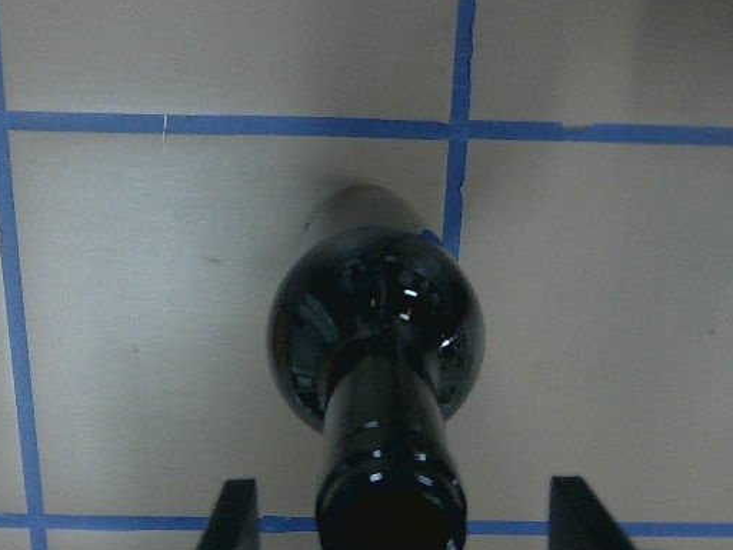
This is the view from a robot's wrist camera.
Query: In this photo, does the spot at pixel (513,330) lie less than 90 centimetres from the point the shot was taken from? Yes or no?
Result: yes
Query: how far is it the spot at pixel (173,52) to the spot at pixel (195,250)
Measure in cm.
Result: approx. 10.3 centimetres
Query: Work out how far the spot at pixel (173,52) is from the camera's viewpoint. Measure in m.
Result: approx. 0.332 metres
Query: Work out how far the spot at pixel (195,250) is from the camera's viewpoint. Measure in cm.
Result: approx. 35.9 centimetres
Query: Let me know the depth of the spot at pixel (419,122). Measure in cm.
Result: approx. 34.4 centimetres
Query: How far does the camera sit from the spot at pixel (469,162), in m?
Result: approx. 0.350 metres
